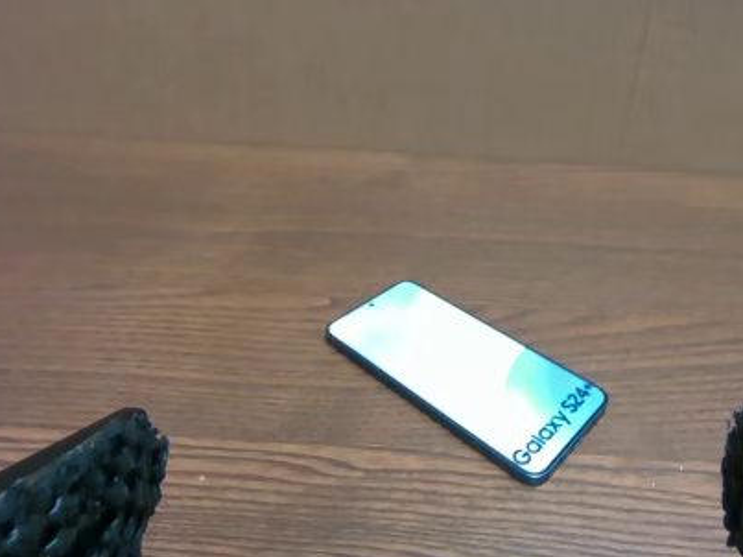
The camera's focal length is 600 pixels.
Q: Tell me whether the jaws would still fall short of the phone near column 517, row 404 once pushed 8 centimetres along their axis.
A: yes
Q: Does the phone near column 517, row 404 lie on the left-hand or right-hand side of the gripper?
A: right
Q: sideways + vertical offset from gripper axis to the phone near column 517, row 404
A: right: 3.6 centimetres / down: 15.5 centimetres
